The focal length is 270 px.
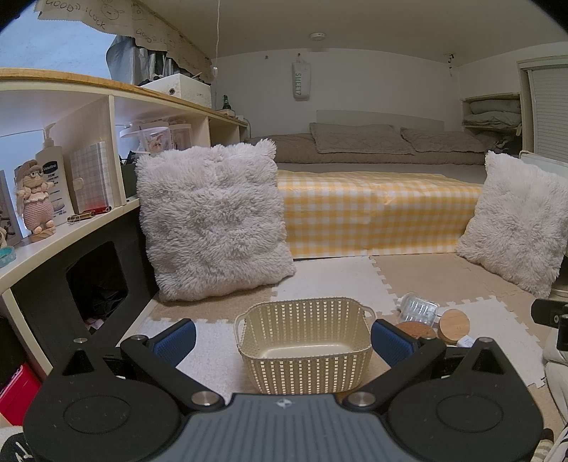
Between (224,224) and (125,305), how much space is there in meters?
0.305

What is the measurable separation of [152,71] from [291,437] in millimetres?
1472

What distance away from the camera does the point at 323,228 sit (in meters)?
0.759

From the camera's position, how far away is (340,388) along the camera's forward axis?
1.146 ft

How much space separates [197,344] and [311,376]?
260 mm

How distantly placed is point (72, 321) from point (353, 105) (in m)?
2.253

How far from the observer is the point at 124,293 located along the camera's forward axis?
561 millimetres

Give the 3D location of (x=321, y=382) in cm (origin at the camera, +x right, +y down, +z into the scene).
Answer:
(5.4, 17.1, 33.9)

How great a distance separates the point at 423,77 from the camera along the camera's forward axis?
5.503ft

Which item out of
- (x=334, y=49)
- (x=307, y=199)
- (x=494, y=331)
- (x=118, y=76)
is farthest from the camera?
(x=334, y=49)

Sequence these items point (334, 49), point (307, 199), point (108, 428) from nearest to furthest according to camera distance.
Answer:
point (108, 428), point (307, 199), point (334, 49)

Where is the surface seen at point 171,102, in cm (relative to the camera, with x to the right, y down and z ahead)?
(-35.1, -49.8, 68.1)

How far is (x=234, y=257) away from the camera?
0.609m

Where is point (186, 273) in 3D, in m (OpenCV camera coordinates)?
(-0.223, 0.032, 0.590)

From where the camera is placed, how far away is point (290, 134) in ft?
6.164

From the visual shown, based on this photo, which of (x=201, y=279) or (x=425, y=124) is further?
(x=425, y=124)

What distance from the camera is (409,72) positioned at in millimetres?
1673

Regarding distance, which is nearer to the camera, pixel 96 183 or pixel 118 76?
pixel 96 183

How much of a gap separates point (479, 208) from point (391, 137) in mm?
1393

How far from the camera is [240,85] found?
181.1cm

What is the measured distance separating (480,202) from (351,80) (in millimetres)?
1699

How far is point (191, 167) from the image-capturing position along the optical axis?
573 millimetres

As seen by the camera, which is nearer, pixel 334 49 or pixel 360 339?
pixel 360 339
